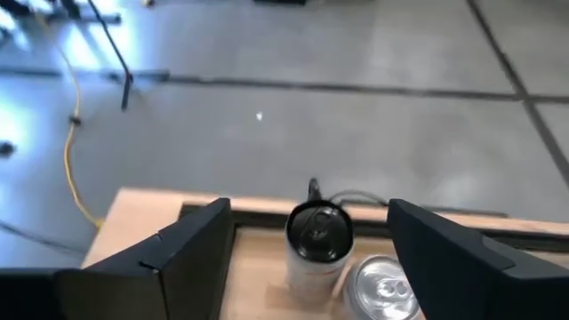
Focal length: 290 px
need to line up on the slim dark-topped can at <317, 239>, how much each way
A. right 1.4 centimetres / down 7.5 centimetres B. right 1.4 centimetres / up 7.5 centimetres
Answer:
A. right 1.4 centimetres / down 7.5 centimetres
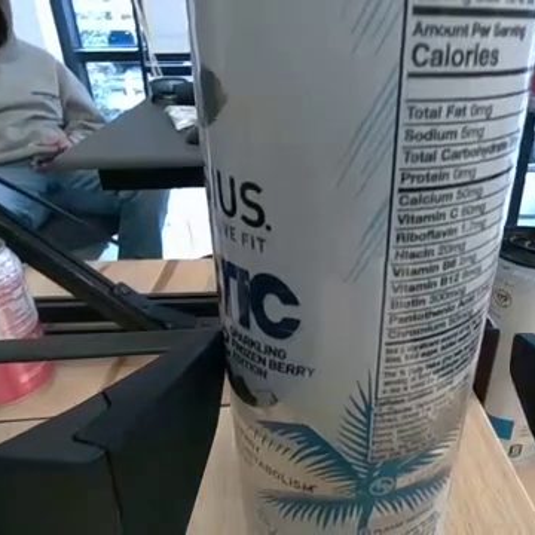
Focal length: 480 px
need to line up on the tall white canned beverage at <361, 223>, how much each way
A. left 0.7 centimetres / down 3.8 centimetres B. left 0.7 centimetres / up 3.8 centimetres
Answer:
B. left 0.7 centimetres / up 3.8 centimetres
